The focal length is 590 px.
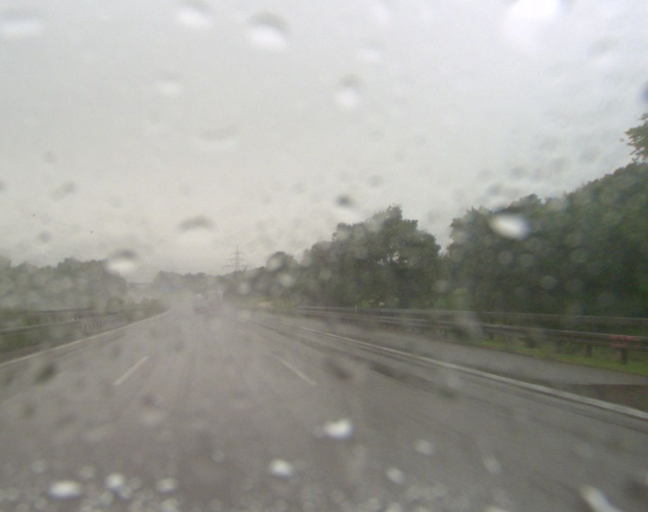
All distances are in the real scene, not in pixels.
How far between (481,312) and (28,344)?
1622 centimetres

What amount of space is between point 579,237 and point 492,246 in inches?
353

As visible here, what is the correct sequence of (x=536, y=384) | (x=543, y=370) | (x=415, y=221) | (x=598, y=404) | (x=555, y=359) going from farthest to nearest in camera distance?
(x=415, y=221)
(x=555, y=359)
(x=543, y=370)
(x=536, y=384)
(x=598, y=404)

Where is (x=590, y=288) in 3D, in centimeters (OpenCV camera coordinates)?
(2808, 396, 7274)

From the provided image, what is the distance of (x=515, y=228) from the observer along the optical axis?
62930 mm

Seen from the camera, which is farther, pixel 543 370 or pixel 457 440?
pixel 543 370

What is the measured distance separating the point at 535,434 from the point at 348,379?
502cm

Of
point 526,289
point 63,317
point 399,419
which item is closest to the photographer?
point 399,419

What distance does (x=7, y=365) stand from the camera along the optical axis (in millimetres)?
13756

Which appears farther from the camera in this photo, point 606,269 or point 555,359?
point 606,269

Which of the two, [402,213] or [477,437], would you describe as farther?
[402,213]

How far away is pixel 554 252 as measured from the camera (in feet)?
222

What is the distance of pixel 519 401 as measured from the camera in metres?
9.84

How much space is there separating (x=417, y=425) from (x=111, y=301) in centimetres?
4073

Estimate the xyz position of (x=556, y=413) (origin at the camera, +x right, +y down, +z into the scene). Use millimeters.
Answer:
(3046, 2172, 8780)

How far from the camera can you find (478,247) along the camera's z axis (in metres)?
65.5

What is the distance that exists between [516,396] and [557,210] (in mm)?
63652

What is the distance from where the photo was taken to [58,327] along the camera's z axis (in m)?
23.6

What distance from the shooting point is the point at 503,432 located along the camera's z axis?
740 centimetres

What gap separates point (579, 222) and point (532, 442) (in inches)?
2487

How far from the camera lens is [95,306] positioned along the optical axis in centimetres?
4332

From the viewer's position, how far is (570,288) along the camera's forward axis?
224ft

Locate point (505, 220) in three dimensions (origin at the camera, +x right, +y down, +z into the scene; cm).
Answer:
(1721, -319, 6489)
